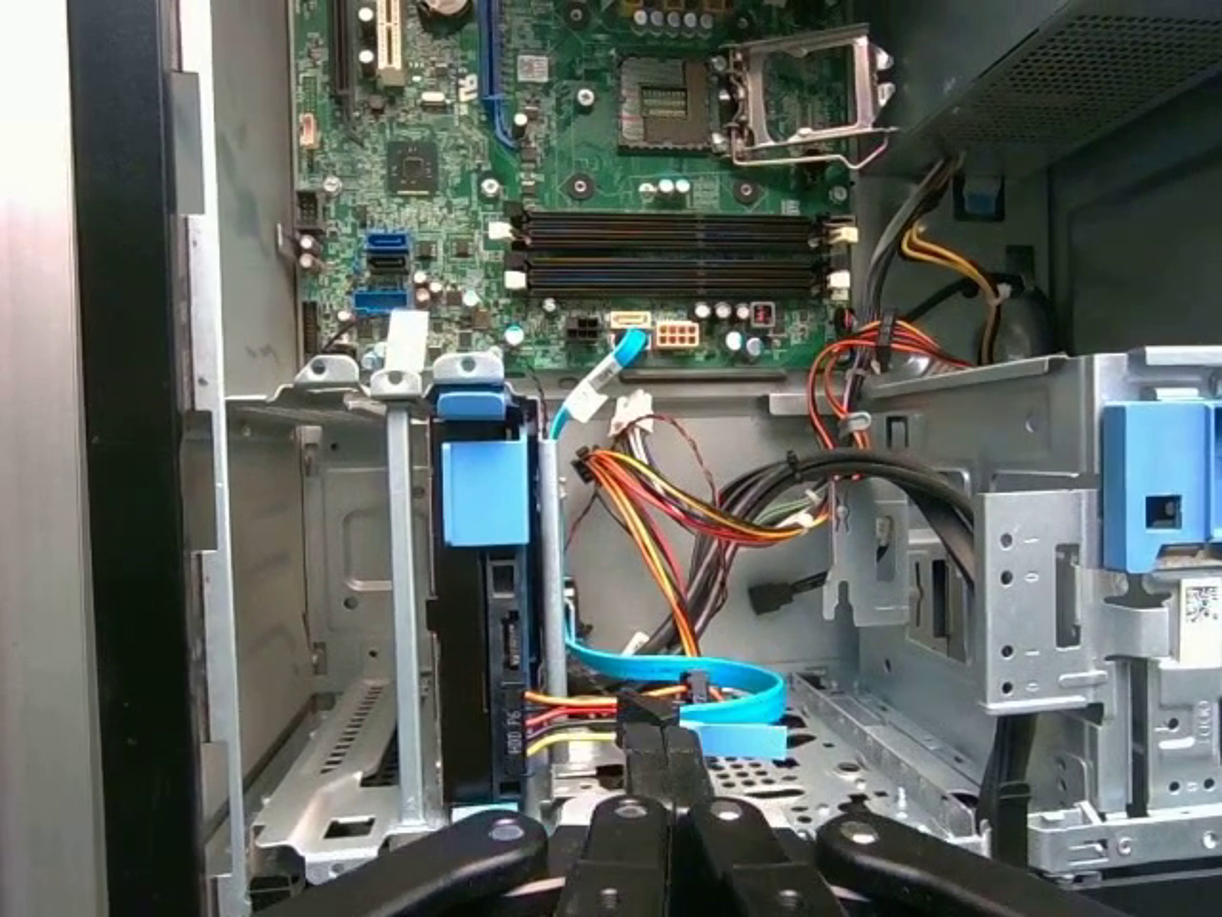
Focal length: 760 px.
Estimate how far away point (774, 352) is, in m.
0.34
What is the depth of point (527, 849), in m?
0.10
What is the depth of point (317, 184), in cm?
31.5
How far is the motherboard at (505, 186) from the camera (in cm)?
33.3
